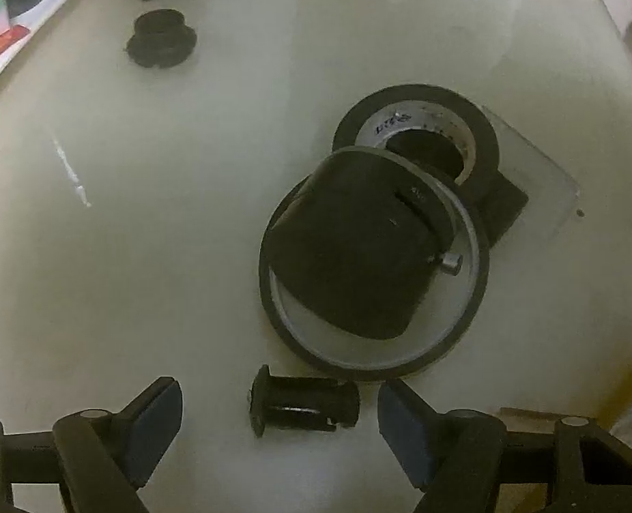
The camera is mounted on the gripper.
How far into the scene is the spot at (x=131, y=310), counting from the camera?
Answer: 19.1 cm
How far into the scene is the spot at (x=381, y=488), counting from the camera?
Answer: 16.8 cm
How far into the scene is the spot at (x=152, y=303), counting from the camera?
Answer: 19.4 cm
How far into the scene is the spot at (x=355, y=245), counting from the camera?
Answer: 15.2 cm
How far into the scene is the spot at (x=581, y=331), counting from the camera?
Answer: 21.3 cm
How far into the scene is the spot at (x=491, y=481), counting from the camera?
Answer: 7.5 cm
